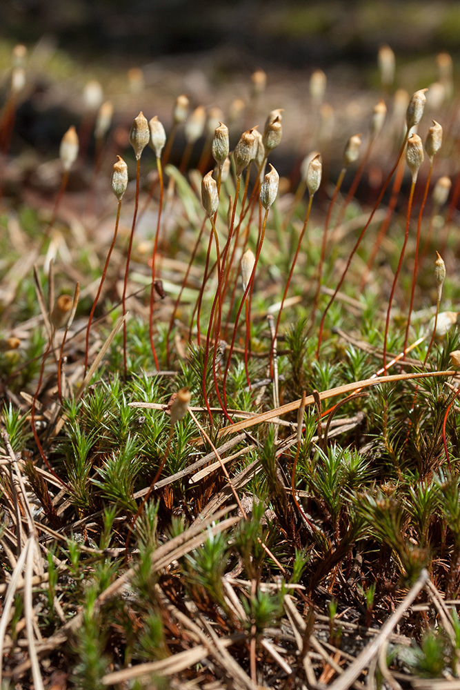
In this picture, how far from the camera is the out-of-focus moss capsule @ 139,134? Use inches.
3.5 inches
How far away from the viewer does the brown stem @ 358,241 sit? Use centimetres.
9.3 centimetres
